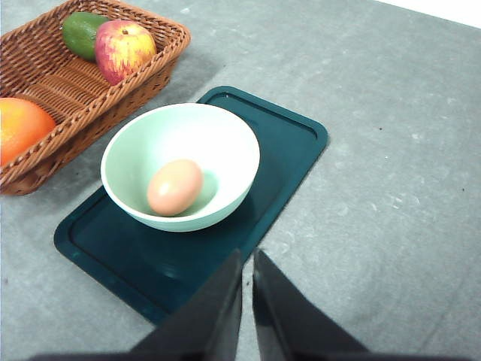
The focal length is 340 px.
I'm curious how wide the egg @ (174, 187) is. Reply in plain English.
Roughly 2.3 in.
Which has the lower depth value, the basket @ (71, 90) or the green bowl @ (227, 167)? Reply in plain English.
The green bowl is in front.
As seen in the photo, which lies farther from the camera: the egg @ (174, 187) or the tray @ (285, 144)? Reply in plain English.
The tray is further away.
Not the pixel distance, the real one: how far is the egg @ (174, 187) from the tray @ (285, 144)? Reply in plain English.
approx 5.6 in
